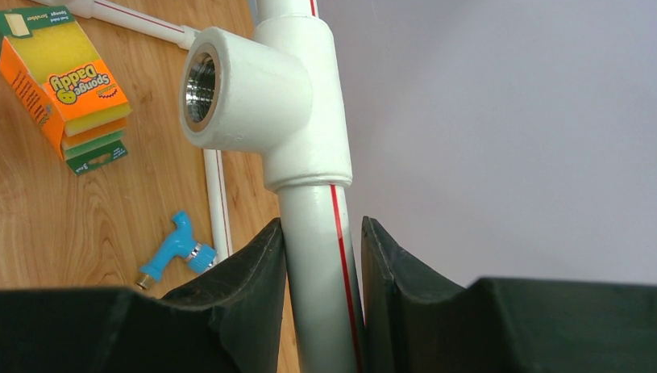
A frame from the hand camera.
| depth margin the surface at (564, 119) over the surface at (205, 121) | 314 mm |
| farther one between the surface at (504, 72) and the surface at (70, 271) | The surface at (504, 72) |
| the surface at (379, 236) distance from viewpoint | 118 mm |
| Euclidean the surface at (564, 119)–the surface at (70, 271) | 597 mm |
| distance from camera to the surface at (398, 220) | 573 mm |
| camera depth of the surface at (97, 219) | 404 mm |
